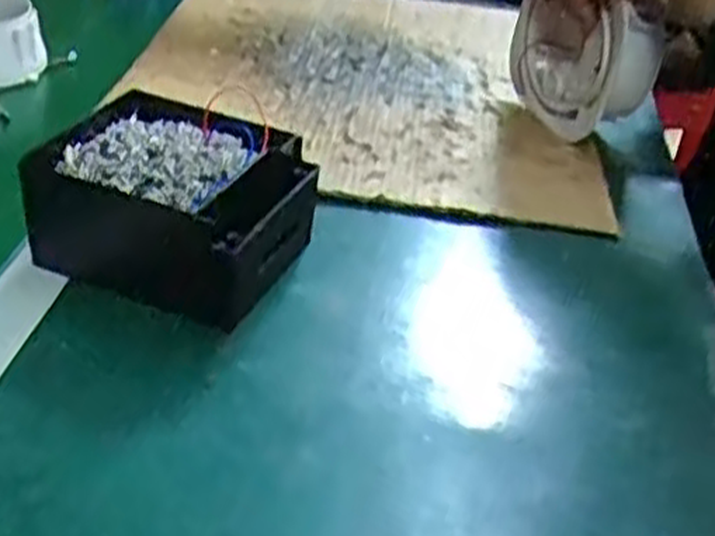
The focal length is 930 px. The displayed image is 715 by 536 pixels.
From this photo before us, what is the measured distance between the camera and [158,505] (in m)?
0.425

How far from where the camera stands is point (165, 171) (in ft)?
1.791

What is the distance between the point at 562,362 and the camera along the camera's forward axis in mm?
546

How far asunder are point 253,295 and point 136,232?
0.077 m

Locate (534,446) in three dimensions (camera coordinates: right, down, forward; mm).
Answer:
(92, 93, 485)

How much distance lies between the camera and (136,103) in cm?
62.8

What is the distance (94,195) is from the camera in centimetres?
53.8

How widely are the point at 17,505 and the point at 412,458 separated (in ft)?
0.623

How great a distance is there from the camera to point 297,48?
0.978 m

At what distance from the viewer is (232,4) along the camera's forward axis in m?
1.053

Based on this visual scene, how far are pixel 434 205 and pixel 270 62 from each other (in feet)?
1.043

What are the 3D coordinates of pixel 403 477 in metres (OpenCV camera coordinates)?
(0.023, 0.103, 0.456)

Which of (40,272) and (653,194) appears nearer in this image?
(40,272)

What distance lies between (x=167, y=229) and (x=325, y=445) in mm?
155

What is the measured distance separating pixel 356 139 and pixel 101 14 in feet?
1.868

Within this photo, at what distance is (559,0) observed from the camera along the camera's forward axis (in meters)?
0.858

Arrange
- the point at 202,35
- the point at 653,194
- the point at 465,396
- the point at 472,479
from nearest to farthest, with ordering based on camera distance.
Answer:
the point at 472,479, the point at 465,396, the point at 653,194, the point at 202,35

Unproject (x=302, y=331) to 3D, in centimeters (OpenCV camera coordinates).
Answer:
(-3.2, 3.7, 54.1)

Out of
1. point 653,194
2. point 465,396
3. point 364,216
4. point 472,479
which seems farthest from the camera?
point 653,194

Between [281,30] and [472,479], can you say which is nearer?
[472,479]

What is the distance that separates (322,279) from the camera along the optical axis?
592 millimetres

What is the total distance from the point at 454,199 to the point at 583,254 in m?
0.107

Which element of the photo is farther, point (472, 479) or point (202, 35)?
point (202, 35)
